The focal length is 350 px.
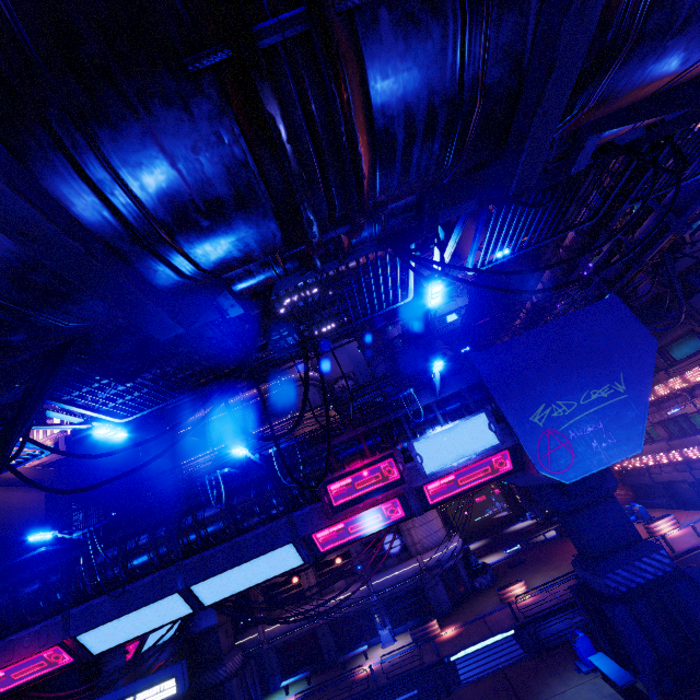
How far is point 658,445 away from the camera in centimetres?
2911

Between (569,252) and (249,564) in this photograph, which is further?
(569,252)

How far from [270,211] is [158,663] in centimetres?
3517

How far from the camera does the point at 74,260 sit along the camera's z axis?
1.25 meters

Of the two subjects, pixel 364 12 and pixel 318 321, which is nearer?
pixel 364 12

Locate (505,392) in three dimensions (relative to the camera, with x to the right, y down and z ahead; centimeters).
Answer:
(669, 181, 1502)

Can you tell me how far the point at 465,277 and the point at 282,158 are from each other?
33.1 metres

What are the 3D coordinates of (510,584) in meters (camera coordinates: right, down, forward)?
(12.24, 17.92, 26.73)

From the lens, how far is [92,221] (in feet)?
4.35

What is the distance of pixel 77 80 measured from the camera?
3.55 ft

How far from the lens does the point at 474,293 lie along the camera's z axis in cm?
2353

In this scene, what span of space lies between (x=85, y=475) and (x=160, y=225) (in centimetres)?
4157

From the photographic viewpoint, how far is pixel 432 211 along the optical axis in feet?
10.0

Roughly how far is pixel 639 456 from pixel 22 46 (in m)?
42.6

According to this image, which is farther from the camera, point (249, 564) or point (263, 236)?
point (249, 564)

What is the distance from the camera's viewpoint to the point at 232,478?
48.9 ft

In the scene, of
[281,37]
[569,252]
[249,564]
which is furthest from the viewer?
[569,252]

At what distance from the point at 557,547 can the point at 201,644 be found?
32663 millimetres

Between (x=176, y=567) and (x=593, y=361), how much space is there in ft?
64.1

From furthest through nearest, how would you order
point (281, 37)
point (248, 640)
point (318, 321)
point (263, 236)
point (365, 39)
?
point (248, 640) > point (318, 321) > point (263, 236) > point (365, 39) > point (281, 37)

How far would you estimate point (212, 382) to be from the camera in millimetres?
6926

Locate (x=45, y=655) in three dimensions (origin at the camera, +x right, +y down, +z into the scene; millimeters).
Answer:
(-12416, 12460, 14266)

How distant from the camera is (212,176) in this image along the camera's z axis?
4.42 feet
